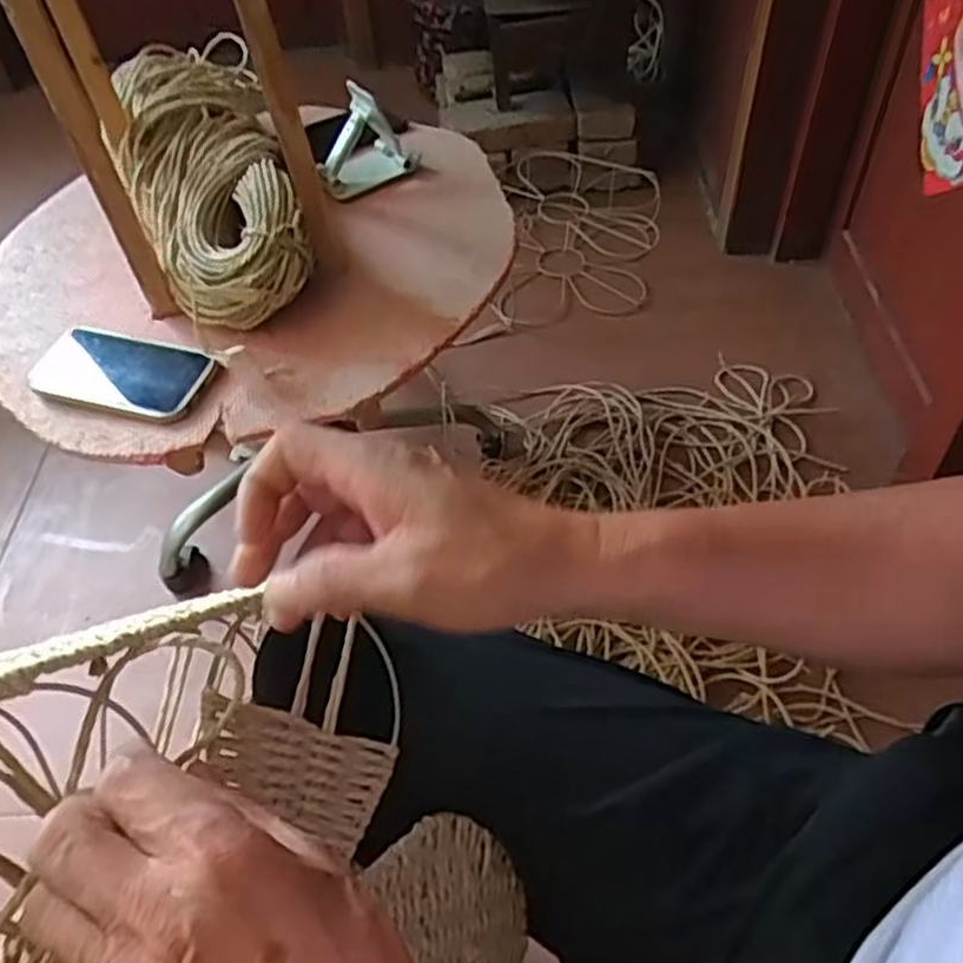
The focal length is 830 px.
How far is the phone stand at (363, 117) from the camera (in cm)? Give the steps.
Edges: (346, 82), (412, 173)
Real size across the line of sight ~ 12.4 cm
Size in the image = sqrt((412 - 346)**2 + (173 - 82)**2) = 112 px
Depth = focal length * real size / size in the image = 830 * 12.4 / 112 = 91.9 cm
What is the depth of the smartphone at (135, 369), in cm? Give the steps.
Edges: (40, 358), (202, 390)
Real size across the line of sight ~ 15.0 cm
Size in the image = sqrt((202 - 40)**2 + (390 - 358)**2) = 165 px
Depth = focal length * real size / size in the image = 830 * 15.0 / 165 = 75.5 cm
